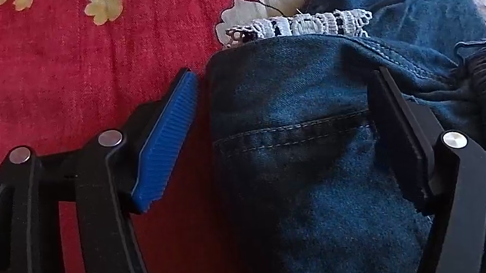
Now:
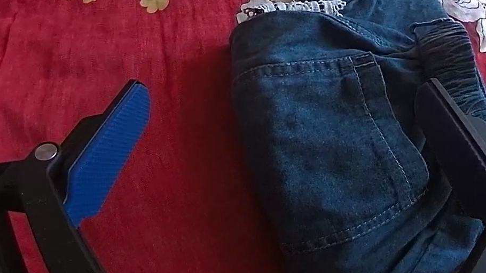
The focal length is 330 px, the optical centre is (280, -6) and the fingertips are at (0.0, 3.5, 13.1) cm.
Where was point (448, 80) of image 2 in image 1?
out of view
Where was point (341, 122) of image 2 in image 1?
[374, 203]
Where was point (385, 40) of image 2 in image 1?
[424, 68]
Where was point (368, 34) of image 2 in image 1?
[404, 63]
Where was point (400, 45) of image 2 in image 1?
[441, 71]
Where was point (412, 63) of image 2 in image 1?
[466, 107]
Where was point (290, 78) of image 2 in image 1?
[302, 149]
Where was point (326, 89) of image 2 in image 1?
[354, 160]
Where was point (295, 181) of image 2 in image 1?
out of view
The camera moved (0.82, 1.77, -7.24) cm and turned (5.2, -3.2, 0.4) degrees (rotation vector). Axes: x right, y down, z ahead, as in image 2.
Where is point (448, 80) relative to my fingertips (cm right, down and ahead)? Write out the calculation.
In image 1: out of view, so can't triangulate
Estimated depth ≈ 17.2 cm
Right of the camera ≈ 10.0 cm
Down from the camera ≈ 5.1 cm
Offset = (right, down, depth) − fingertips = (10.0, 5.1, 17.2) − (0.0, 3.5, 13.1) = (10.0, 1.6, 4.1) cm
If I closed now, would that point be between the fingertips? no
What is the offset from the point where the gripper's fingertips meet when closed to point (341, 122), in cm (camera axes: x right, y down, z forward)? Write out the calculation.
In image 1: (374, 203)
Lens distortion: too large to triangulate
Estimated depth ≈ 16.0 cm
Right of the camera ≈ 3.2 cm
Down from the camera ≈ 6.6 cm
Offset = (right, down, depth) − fingertips = (3.2, 6.6, 16.0) − (0.0, 3.5, 13.1) = (3.2, 3.1, 2.9) cm
If I closed now, would that point be between the fingertips? no
